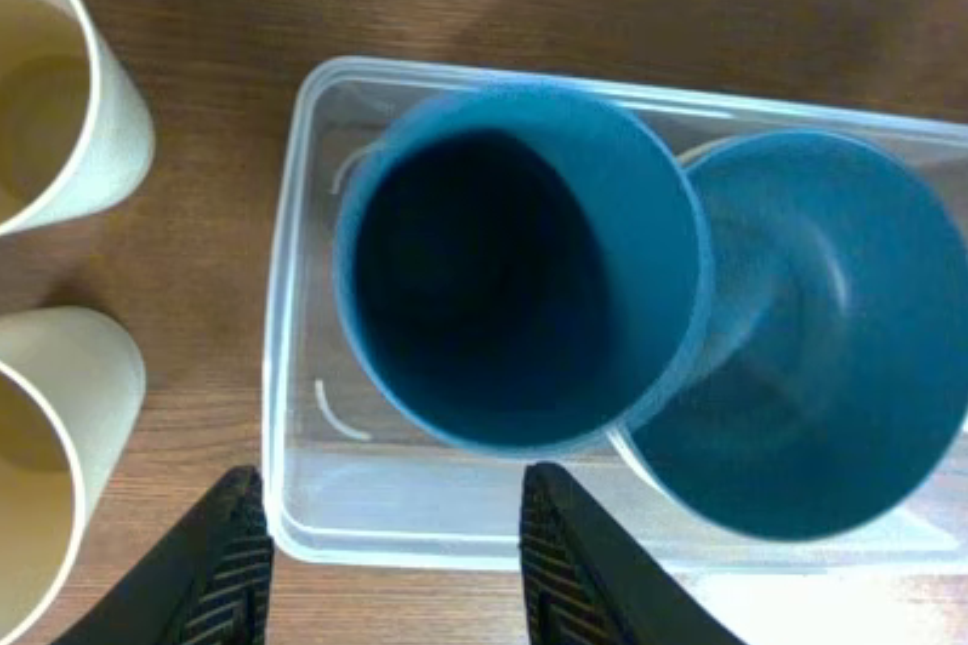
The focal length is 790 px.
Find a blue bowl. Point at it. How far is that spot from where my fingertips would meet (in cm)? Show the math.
Where the fingertips would meet: pixel (394, 506), depth ≈ 9.5 cm
Blue bowl: pixel (806, 430), depth ≈ 36.7 cm
Forward = object depth − fingertip depth = 36.7 − 9.5 = 27.2 cm
Right of the fingertips ≈ 19.1 cm
Down from the fingertips ≈ 6.2 cm
Distance = √(forward² + right² + down²) = √(27.2² + 19.1² + 6.2²) = 33.8 cm
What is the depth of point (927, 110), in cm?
42.7
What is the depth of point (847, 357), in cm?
36.9
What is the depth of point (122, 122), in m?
0.26
